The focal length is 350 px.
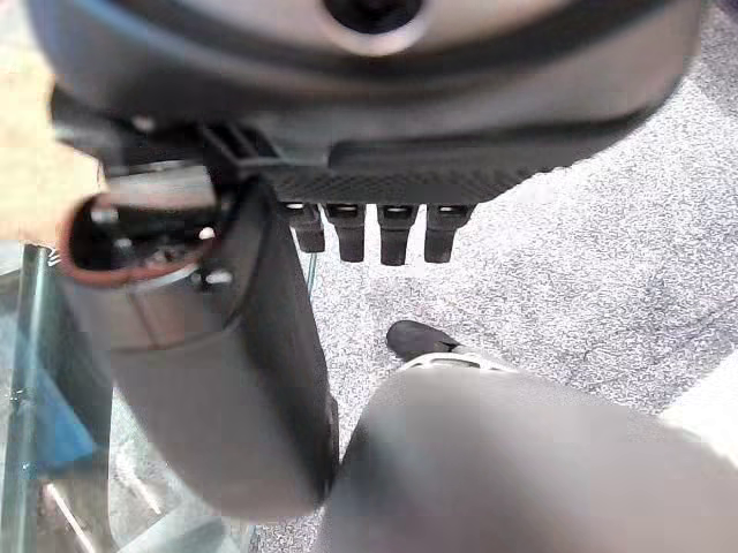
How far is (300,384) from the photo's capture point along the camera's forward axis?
0.259ft

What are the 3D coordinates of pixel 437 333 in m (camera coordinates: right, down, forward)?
(0.108, 0.069, 0.522)

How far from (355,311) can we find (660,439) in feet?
1.628

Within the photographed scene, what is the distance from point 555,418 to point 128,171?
0.419 ft

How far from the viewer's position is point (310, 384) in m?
0.084

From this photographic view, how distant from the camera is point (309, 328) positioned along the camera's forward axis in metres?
0.086

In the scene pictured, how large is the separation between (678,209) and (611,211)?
8.8cm

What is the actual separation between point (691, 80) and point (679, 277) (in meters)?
0.289

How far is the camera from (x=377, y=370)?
59.2 cm

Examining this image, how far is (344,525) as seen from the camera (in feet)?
0.314

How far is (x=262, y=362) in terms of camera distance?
6.6 centimetres

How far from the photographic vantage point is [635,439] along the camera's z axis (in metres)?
0.112

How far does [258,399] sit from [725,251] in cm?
72.1

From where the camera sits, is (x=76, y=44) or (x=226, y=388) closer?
(x=76, y=44)

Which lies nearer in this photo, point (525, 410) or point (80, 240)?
point (80, 240)

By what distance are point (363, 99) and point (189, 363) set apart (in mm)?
51

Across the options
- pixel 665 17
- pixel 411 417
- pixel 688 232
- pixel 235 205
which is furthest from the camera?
pixel 688 232

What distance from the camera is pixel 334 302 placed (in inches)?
23.81

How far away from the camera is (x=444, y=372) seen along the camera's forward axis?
132 millimetres

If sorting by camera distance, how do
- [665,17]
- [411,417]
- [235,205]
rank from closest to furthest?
1. [665,17]
2. [235,205]
3. [411,417]

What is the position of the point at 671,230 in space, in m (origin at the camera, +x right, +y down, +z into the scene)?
(0.476, -0.088, 0.537)

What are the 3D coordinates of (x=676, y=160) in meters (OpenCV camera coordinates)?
(0.468, -0.191, 0.519)
